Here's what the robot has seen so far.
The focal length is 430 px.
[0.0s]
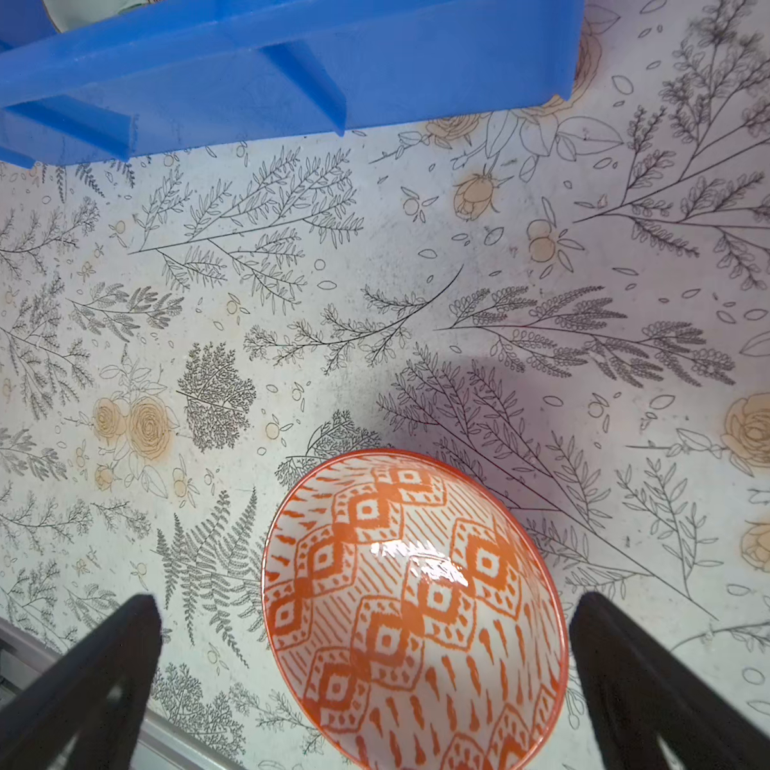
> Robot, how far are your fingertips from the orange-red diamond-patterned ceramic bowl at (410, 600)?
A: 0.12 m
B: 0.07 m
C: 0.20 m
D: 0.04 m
A: 0.12 m
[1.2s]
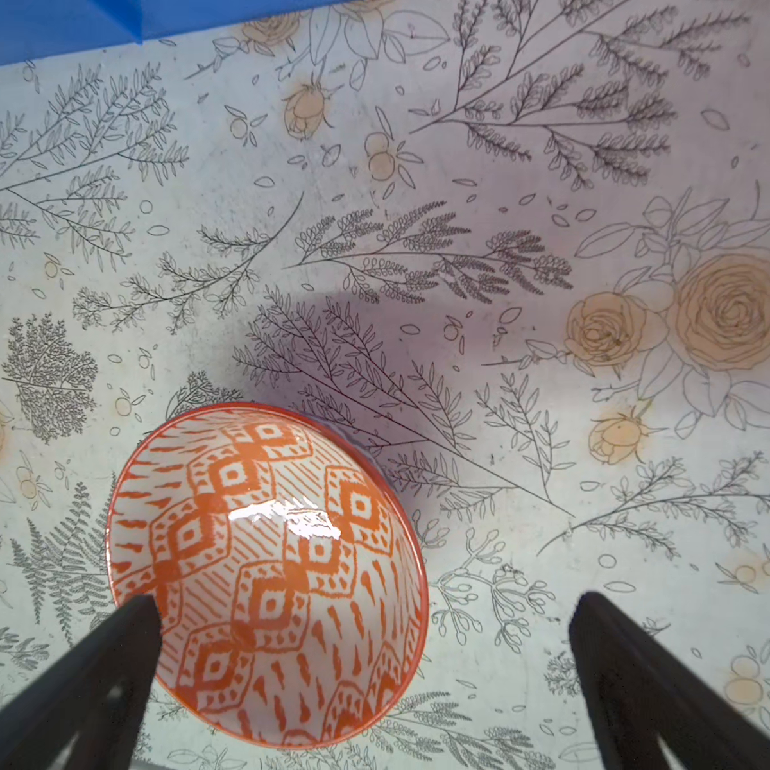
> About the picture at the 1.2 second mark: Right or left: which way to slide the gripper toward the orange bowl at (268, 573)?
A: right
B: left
B: left
